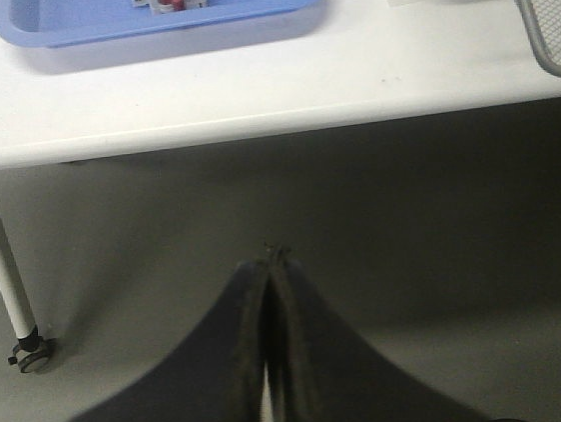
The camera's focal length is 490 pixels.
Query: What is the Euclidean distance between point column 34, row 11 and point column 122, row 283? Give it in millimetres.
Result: My estimate is 836 mm.
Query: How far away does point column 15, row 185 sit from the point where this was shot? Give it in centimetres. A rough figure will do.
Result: Approximately 123 cm.
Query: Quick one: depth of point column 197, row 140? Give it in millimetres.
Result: Depth: 365 mm.
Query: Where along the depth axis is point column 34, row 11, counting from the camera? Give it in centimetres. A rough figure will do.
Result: Approximately 39 cm.
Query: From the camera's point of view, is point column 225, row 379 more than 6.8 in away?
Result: No
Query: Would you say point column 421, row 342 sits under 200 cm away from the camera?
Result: Yes
